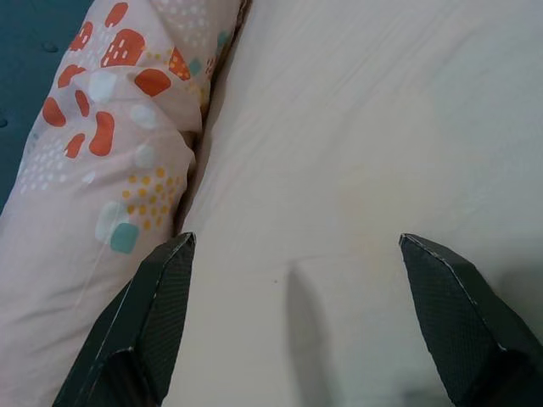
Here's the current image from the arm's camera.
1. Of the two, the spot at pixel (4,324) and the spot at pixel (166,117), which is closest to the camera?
the spot at pixel (4,324)
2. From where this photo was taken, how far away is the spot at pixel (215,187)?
33.2 cm
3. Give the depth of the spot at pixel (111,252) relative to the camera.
29.7 cm
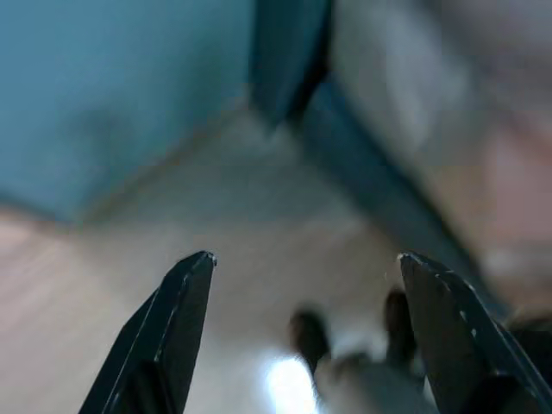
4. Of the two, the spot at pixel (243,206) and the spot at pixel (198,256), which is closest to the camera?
the spot at pixel (198,256)
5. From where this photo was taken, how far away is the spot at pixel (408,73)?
38.8 cm
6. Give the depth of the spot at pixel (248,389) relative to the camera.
60.2 cm
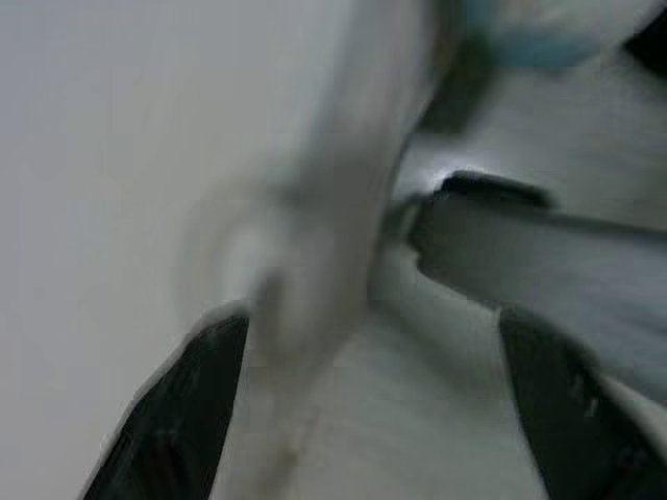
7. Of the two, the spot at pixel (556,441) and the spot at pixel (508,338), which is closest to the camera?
the spot at pixel (556,441)
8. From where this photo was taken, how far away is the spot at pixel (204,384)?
8.3 cm
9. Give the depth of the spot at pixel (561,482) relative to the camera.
8.0 cm
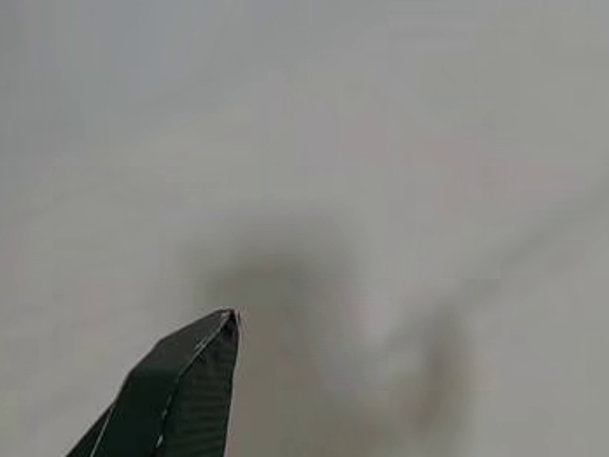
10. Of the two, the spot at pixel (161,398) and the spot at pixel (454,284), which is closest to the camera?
the spot at pixel (161,398)
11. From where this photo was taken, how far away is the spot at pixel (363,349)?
25.7 cm
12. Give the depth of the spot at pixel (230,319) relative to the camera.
10.9 cm
